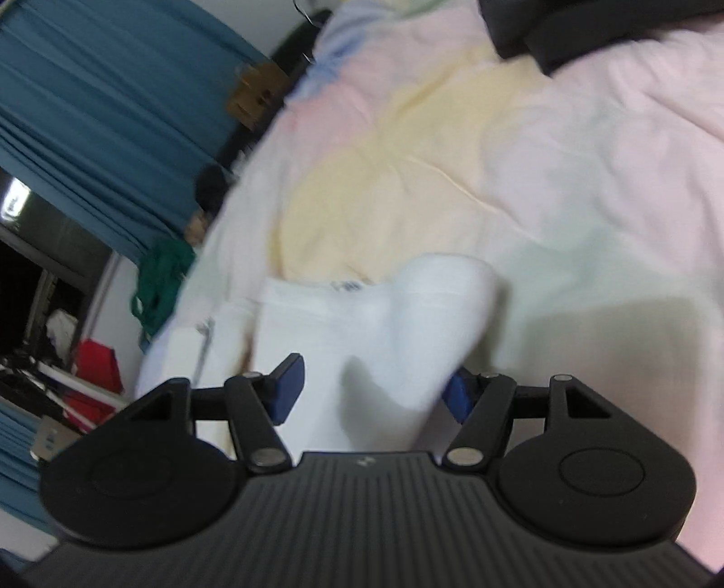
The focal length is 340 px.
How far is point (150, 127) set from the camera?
1278 millimetres

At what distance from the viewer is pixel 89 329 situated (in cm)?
127.3

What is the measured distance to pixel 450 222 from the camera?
0.775 feet

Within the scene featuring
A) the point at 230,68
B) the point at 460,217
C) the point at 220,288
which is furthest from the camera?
the point at 230,68

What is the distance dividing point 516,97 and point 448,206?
0.122 m

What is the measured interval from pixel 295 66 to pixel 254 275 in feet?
4.493

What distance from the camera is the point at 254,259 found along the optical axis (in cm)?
42.1

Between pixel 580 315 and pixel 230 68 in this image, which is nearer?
pixel 580 315

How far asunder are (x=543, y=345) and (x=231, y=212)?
53.3cm

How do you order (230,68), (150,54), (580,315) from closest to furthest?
(580,315), (150,54), (230,68)

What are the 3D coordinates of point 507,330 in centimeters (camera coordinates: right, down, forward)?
(7.5, 2.5, 17.3)

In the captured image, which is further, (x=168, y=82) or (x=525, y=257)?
(x=168, y=82)

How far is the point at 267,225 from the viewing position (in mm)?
438

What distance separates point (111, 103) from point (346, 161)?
163.0 cm

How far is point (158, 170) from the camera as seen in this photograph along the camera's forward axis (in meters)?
1.358

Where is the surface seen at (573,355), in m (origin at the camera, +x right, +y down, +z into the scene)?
(0.097, 0.033, 0.138)

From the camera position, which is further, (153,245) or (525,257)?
(153,245)

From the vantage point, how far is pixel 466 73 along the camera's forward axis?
29.3 centimetres

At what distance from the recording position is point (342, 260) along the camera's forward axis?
0.300 m

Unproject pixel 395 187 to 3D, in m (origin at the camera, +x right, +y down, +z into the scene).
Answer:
(0.023, -0.088, 0.293)

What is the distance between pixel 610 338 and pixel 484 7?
0.328 metres

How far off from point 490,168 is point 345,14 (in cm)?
73.7

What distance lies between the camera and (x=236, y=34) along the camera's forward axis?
139.5cm
